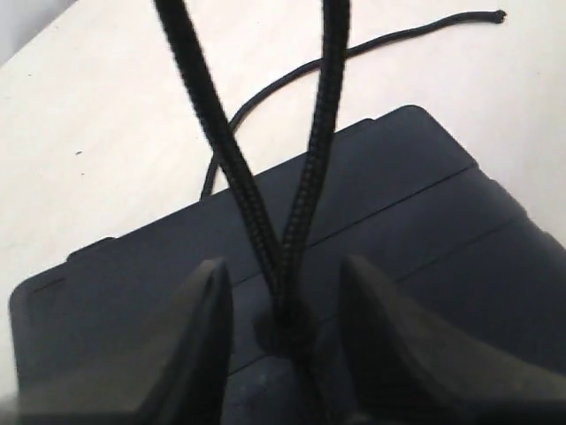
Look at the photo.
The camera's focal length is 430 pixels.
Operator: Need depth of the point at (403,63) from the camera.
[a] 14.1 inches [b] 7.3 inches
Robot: [a]
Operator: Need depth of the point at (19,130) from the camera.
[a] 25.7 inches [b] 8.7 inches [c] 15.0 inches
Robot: [c]
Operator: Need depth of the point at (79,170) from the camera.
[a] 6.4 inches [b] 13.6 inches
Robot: [b]
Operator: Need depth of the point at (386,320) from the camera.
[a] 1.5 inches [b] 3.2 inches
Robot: [b]
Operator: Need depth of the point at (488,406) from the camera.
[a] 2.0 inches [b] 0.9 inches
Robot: [a]
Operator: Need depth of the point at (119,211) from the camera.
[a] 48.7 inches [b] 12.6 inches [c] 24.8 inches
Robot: [b]
